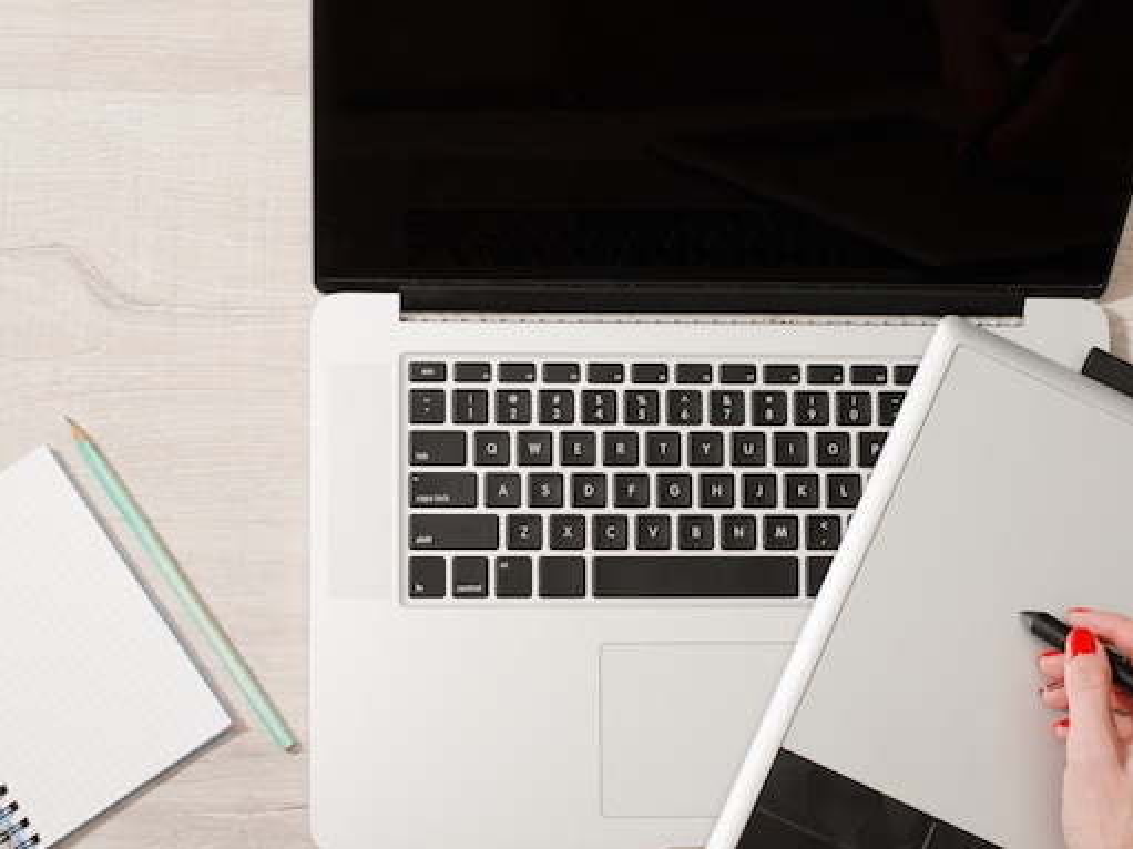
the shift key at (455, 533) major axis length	4 cm
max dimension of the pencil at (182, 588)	18 cm
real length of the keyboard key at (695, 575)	9 cm
